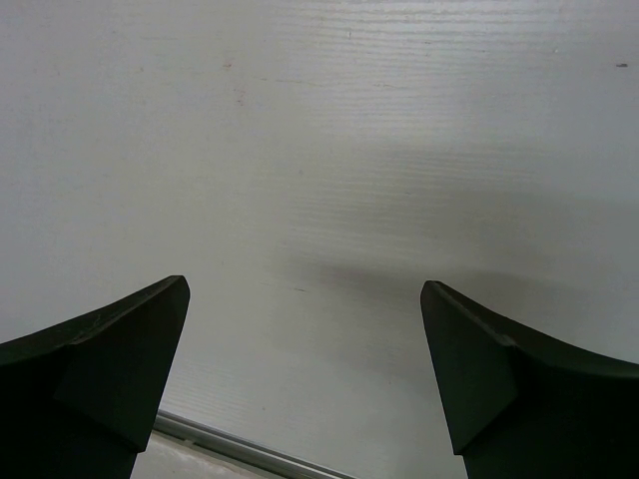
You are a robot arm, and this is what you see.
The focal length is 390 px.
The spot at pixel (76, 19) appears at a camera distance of 26.3 cm.
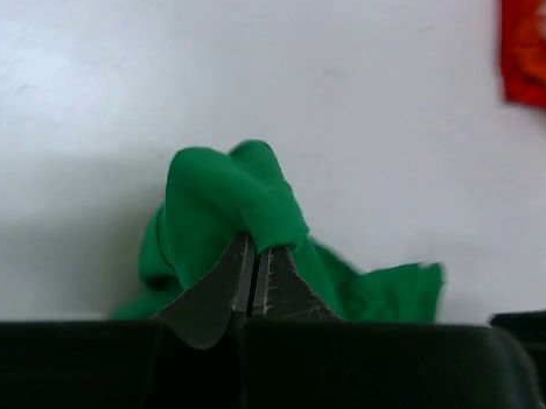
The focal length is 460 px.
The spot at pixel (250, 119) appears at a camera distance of 38.5 cm.
